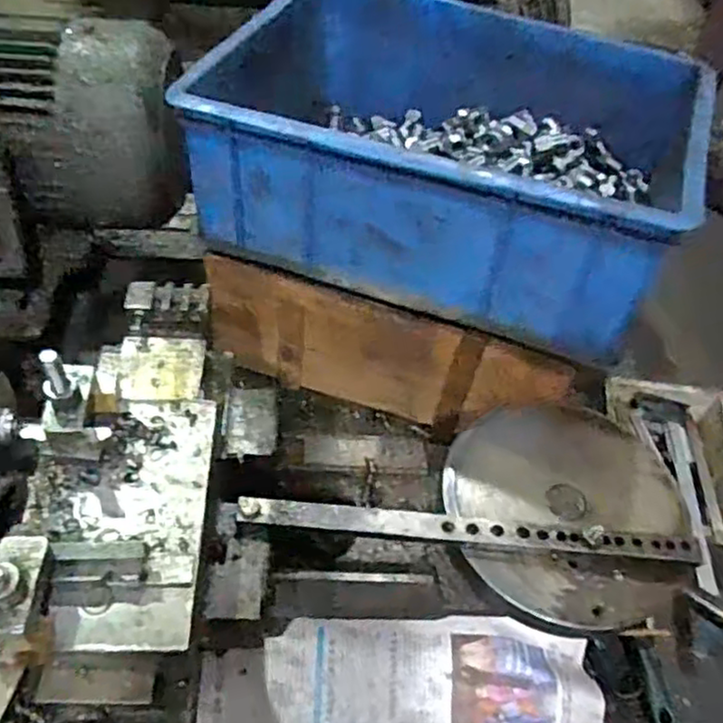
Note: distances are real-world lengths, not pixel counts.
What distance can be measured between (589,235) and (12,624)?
43.0 cm

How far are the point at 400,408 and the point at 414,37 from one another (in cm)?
38.2

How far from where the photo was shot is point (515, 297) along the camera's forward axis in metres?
0.56

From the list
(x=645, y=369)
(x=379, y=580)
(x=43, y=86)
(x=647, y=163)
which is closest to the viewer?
(x=379, y=580)

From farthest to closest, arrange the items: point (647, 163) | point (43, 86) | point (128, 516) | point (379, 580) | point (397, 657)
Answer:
point (647, 163)
point (43, 86)
point (397, 657)
point (379, 580)
point (128, 516)

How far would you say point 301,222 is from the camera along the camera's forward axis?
0.59m

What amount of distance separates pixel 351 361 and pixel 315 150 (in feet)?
0.75

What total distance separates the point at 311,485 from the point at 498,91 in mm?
456

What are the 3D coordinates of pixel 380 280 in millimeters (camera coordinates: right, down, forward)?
(16, -68, 597)

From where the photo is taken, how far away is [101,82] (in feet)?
2.03

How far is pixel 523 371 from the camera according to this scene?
64.5 cm

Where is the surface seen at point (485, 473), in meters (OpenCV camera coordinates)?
(0.098, 0.089, 0.554)

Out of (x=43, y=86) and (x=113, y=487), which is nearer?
(x=113, y=487)

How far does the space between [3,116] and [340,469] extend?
42.6 centimetres

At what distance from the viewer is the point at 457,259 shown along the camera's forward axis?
1.826 ft

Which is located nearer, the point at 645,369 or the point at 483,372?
the point at 483,372

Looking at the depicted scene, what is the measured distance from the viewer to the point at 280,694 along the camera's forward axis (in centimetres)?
53.6

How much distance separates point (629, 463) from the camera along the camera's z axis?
0.56m

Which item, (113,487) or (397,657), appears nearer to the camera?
(113,487)

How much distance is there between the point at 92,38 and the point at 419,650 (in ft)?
1.95

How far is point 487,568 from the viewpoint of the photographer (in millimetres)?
494

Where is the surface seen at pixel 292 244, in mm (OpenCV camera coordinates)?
(-60, -101, 610)

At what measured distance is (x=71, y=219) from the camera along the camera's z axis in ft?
2.23
